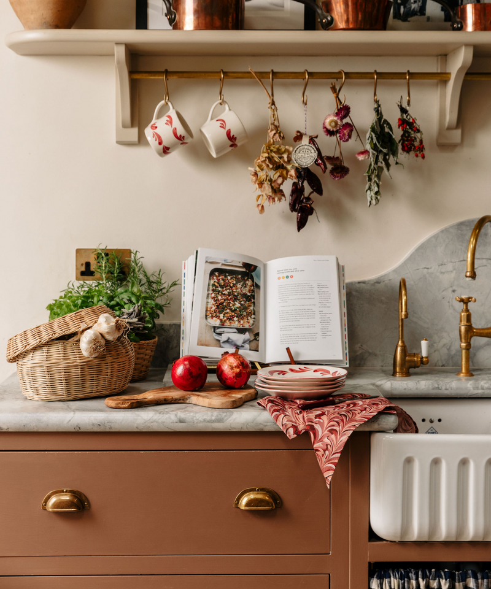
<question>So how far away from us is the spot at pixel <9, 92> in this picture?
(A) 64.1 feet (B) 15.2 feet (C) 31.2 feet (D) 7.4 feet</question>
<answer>D</answer>
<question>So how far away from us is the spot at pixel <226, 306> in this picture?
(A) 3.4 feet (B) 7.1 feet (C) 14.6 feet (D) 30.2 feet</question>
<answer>B</answer>
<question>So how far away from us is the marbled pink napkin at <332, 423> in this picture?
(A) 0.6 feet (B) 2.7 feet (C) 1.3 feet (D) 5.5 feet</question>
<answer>D</answer>
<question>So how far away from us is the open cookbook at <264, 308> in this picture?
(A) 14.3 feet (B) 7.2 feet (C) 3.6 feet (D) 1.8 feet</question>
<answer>B</answer>
